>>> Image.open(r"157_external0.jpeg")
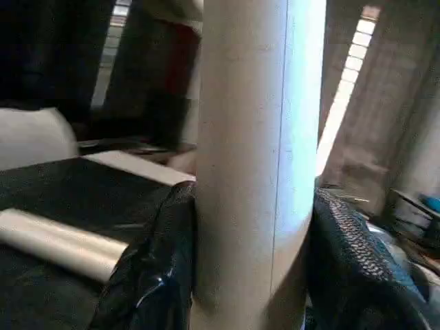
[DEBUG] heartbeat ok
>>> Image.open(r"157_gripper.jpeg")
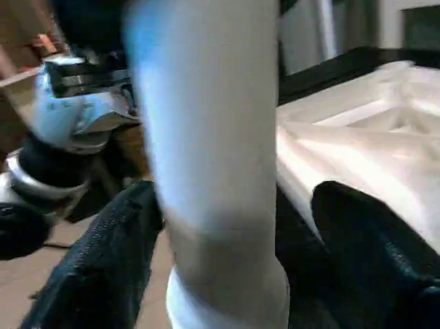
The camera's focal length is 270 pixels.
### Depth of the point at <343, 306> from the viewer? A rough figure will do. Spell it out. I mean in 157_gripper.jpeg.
Ten inches

